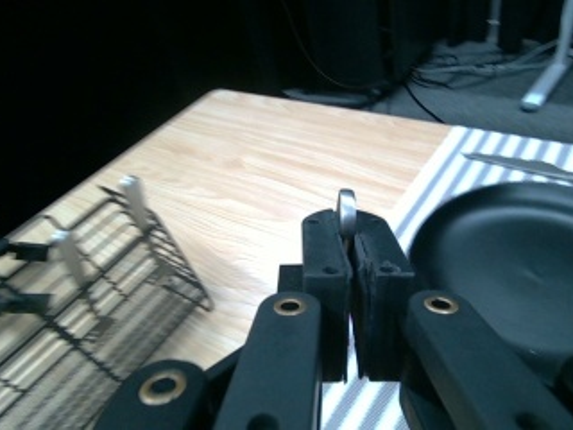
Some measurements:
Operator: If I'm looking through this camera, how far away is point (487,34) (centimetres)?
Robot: around 200.1 cm
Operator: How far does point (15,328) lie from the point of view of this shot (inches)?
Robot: around 17.6 in
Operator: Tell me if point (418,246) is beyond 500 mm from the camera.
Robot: no
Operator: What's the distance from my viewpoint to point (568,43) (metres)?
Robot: around 1.586 m
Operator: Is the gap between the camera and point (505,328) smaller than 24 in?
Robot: yes
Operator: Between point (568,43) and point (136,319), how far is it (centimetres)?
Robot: around 198.8 cm
